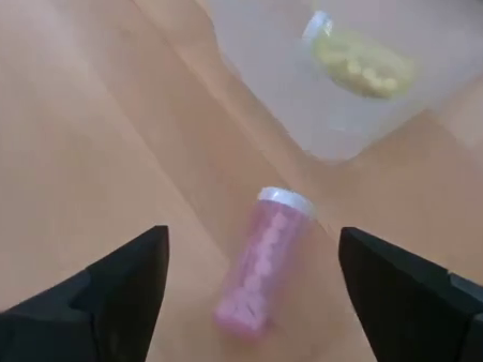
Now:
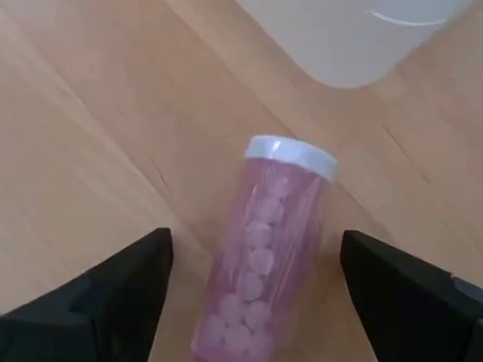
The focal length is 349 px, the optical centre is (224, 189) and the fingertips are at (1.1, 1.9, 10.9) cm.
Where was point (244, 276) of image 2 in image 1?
[250, 277]
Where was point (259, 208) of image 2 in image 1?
[264, 233]
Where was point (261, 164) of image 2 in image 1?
[267, 204]
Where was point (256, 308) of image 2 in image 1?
[256, 297]
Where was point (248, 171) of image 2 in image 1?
[258, 209]
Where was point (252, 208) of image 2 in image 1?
[259, 233]
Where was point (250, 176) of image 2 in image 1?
[259, 211]
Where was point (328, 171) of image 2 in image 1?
[307, 211]
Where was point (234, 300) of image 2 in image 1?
[242, 291]
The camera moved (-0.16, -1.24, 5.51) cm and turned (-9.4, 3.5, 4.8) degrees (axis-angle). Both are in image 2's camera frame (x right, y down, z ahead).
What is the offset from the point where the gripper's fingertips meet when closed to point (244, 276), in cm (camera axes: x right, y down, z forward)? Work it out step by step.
In image 1: (250, 277)
Lens distortion: small
Corrected for the turn = (250, 277) rotated by (9.4, -3.5, -4.8) degrees = (233, 216)
Shift in y = 216 − 276 = -60 px
Pixels from centre = 216 − 189 = 27 px
Depth = (focal length × move down − pixels from centre × move ahead) / shift = (349 × (-1.24) − 27 × 5.51) / (-60) = (-432.76 − 148.77) / (-60) = -581.53 / (-60) = 9.7 cm
Right of the camera = (x − centre x) × depth / focal length = (244 − 224) × 9.7 / 349 = 0.6 cm
Down from the camera = (y − centre y) × depth / focal length = (276 − 189) × 9.7 / 349 = 2.4 cm
Offset = (right, down, depth) − fingertips = (0.6, 2.4, 9.7) − (1.1, 1.9, 10.9) = (-0.5, 0.5, -1.2) cm
Between the fingers? yes
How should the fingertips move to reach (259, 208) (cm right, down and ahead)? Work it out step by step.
In image 1: (264, 233)
Lens distortion: small
Corrected for the turn = (264, 233) rotated by (9.4, -3.5, -4.8) degrees = (243, 173)
Shift in y = 173 − 208 = -35 px
Pixels from centre = 173 − 189 = -16 px
Depth = (focal length × move down − pixels from centre × move ahead) / shift = (349 × (-1.24) − (-16) × 5.51) / (-35) = (-432.76 − (-88.16)) / (-35) = -344.6 / (-35) = 9.8 cm
Right of the camera = (x − centre x) × depth / focal length = (259 − 224) × 9.8 / 349 = 1.0 cm
Down from the camera = (y − centre y) × depth / focal length = (208 − 189) × 9.8 / 349 = 0.5 cm
Offset = (right, down, depth) − fingertips = (1.0, 0.5, 9.8) − (1.1, 1.9, 10.9) = (-0.1, -1.4, -1.1) cm
Between the fingers? maybe
